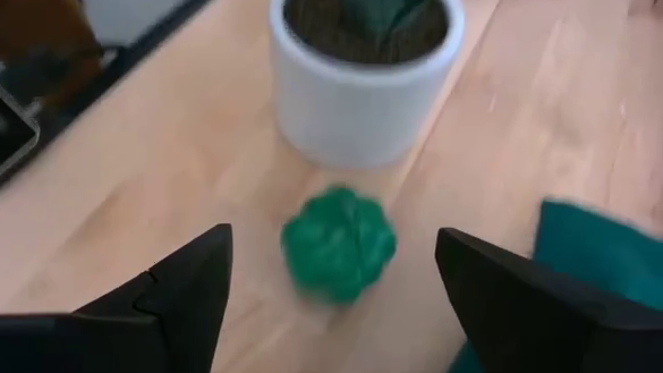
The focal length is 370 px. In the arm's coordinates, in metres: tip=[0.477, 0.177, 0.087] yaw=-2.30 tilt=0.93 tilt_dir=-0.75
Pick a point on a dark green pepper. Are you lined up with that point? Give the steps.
Dark green pepper: at (338, 245)
Where the gripper would land, going straight down: (321, 284)
Error right in the image ~ 0.006 m
Error up in the image ~ 0.012 m
Image right, in the arm's axes = (cos(yaw), sin(yaw)) = (cos(-2.30), sin(-2.30)) = (-0.666, -0.746)
Image up, in the arm's axes = (-sin(yaw), cos(yaw)) = (0.746, -0.666)
Move = error right * image right + error up * image up = 0.006 * (-0.666, -0.746) + 0.012 * (0.746, -0.666) = (0.005, -0.012) m
Goal = tip + move = (0.477, 0.177) + (0.005, -0.012) = (0.482, 0.165) m
Distance to move = sqrt(0.005**2 + (-0.012)**2) = 0.013 m
Lined up (within 0.02 m)? 0.013 < 0.02, so yes
